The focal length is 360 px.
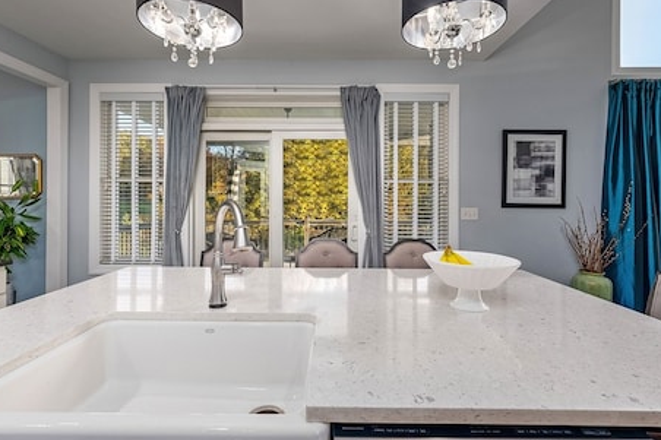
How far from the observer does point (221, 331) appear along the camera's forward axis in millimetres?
1172

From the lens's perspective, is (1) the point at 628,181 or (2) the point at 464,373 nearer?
(2) the point at 464,373

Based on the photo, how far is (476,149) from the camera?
11.2 feet

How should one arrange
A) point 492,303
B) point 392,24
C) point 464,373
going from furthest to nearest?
point 392,24
point 492,303
point 464,373

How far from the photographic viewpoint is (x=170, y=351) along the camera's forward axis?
1.18 metres

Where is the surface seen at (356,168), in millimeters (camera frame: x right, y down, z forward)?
(246, -504, 3442)

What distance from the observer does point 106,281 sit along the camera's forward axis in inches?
62.0

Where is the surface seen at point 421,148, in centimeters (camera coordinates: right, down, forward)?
(89, -71, 350)

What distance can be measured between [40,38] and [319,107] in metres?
2.41

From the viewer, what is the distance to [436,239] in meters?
3.57

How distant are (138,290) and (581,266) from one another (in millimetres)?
3633

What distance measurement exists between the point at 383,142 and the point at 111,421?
316 centimetres

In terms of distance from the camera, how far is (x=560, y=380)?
742mm

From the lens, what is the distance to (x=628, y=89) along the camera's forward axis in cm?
329

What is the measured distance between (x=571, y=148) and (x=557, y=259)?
1058 millimetres

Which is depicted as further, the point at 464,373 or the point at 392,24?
the point at 392,24

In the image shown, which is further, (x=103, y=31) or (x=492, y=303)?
(x=103, y=31)

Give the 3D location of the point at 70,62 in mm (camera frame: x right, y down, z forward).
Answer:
(-2473, -1518, 3355)

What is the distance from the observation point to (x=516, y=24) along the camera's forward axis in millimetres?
2591

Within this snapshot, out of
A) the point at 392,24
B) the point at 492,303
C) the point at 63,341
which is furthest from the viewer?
the point at 392,24

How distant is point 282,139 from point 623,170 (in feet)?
10.6

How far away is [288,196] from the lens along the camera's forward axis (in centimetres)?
366

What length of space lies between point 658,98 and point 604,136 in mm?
567
